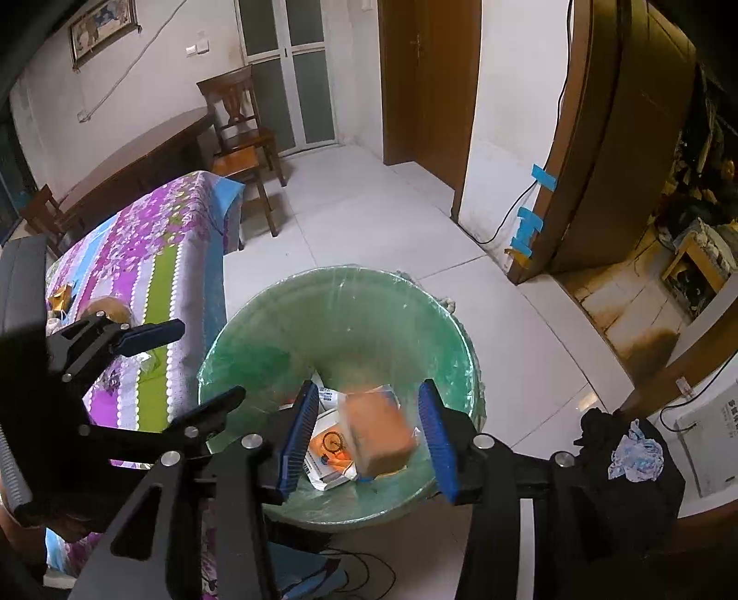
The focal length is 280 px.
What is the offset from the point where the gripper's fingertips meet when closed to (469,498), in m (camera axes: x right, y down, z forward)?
(0.027, 0.014, -0.066)

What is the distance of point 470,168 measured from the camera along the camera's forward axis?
1168 millimetres

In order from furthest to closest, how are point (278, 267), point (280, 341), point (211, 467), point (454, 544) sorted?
point (278, 267) → point (454, 544) → point (280, 341) → point (211, 467)

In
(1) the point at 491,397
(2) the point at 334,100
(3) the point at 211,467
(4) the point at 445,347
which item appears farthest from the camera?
(2) the point at 334,100

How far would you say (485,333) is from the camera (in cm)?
107.8

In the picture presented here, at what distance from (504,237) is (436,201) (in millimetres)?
614

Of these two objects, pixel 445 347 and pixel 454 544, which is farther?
pixel 454 544

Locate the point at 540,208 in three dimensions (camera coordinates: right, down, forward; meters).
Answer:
(0.660, -0.411, 0.894)

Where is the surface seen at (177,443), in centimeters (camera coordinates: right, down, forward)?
(-9.4, 6.3, 10.6)

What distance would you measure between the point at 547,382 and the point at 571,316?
401mm

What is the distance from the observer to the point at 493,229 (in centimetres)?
121.9

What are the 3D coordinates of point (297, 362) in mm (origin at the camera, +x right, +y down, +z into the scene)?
(-93, 61, 360)

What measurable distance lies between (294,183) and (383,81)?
0.966 metres

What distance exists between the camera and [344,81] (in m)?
1.736

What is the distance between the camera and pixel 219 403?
141mm

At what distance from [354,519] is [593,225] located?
1.506 meters

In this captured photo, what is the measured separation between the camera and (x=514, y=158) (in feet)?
2.936

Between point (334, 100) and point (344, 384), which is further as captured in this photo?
point (334, 100)

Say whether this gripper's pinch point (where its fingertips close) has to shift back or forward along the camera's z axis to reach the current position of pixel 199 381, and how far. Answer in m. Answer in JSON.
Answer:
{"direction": "forward", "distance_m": 0.093}

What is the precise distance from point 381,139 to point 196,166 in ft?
4.546

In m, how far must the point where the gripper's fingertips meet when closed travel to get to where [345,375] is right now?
0.258

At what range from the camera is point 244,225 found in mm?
1577

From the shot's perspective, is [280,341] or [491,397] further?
[491,397]

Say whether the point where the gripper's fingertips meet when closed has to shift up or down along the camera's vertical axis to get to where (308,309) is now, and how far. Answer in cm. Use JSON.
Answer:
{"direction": "up", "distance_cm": 4.3}

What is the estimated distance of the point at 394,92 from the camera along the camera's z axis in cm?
146.5

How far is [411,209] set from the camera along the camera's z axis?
1.582 metres

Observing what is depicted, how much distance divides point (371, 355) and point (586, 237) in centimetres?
136.6
